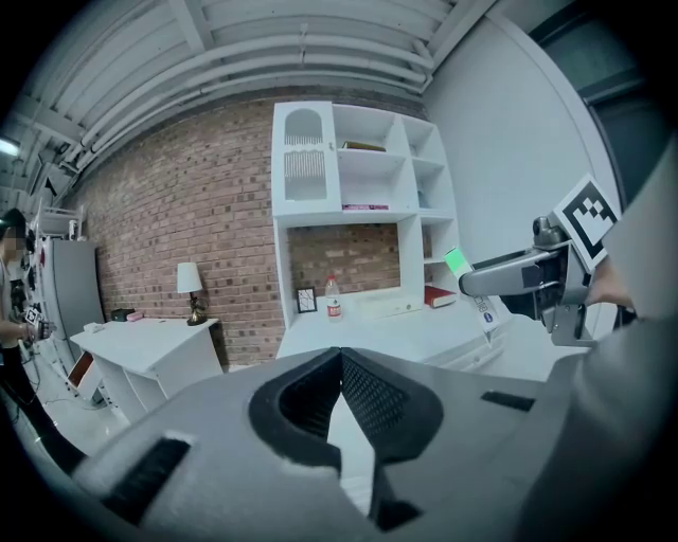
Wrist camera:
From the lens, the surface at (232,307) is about 0.925 m away.
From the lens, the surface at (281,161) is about 0.613 m away.
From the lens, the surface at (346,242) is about 1.020 m away.
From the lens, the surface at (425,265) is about 1.116 m away.
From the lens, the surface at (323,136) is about 0.632 m away.
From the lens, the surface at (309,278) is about 0.998 m away.
